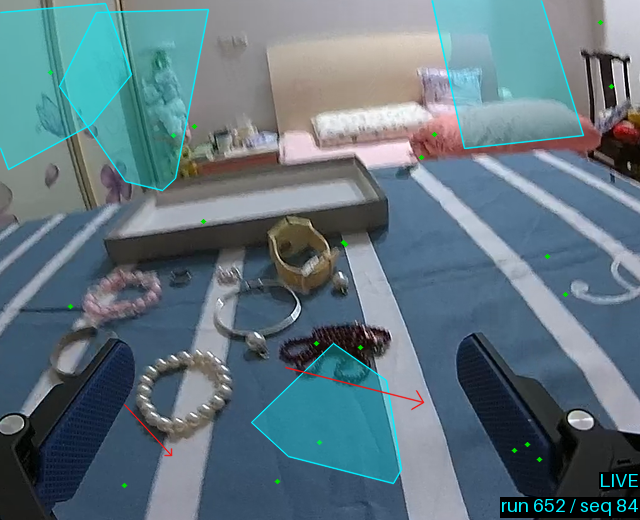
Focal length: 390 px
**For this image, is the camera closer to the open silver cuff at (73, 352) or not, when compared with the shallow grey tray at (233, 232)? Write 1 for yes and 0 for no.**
1

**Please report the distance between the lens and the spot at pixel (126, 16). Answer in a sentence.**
The spot at pixel (126, 16) lies at roughly 1.90 meters from the camera.

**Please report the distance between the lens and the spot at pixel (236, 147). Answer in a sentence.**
The distance from the camera to the spot at pixel (236, 147) comes out to 2.17 meters.

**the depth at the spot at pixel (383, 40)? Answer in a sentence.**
The estimated depth of the spot at pixel (383, 40) from the camera is 2.09 meters.

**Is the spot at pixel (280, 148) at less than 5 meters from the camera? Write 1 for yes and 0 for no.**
1

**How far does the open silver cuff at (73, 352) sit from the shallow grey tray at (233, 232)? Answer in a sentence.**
Taking depth into account, the shallow grey tray at (233, 232) and the open silver cuff at (73, 352) are 0.21 meters apart.

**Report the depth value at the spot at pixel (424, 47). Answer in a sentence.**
The spot at pixel (424, 47) lies at roughly 2.11 meters from the camera.

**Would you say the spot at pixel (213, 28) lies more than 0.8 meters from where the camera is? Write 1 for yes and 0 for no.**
1

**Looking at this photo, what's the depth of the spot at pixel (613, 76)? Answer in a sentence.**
The photo places the spot at pixel (613, 76) at a depth of 1.89 meters.

